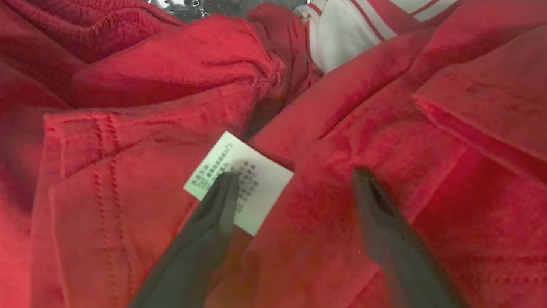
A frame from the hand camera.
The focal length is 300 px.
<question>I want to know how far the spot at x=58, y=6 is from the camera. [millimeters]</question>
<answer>~198 mm</answer>
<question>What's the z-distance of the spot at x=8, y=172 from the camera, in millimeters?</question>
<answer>~102 mm</answer>
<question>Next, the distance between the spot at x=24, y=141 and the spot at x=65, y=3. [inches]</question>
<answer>~5.7 in</answer>
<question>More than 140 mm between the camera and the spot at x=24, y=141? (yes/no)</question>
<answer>no</answer>
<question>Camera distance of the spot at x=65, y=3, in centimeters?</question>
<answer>~20.0 cm</answer>
